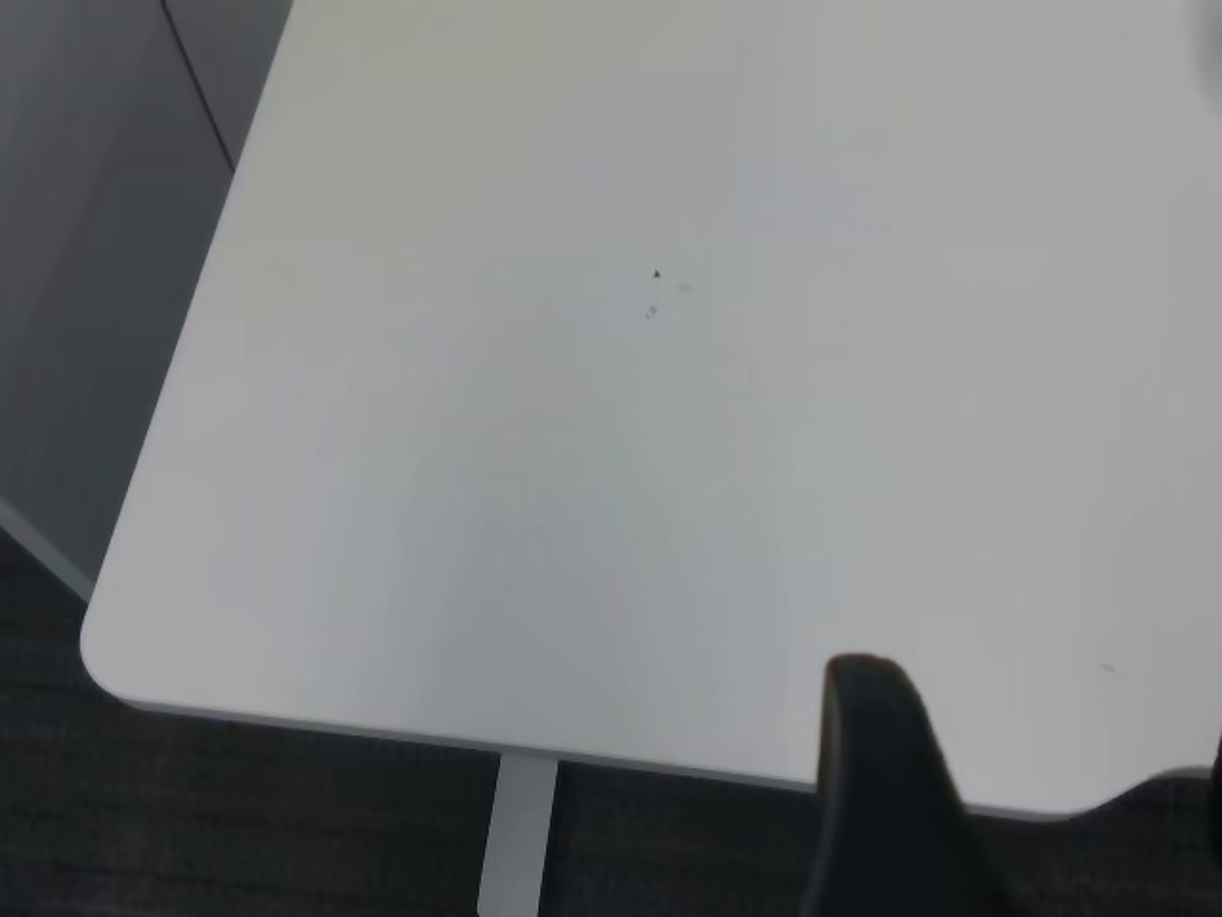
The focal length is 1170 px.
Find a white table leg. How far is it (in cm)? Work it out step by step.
Pixel: (516, 854)
Opposite edges: (489, 833), (546, 841)
Apparent size = sqrt((546 - 489)**2 + (841 - 833)**2) = 58 px
True size ~ 6.6 cm
Depth = focal length * true size / apparent size = 1170 * 6.6 / 58 = 133.1 cm
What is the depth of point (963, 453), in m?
0.528
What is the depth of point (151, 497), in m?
0.527
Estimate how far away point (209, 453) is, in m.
0.536
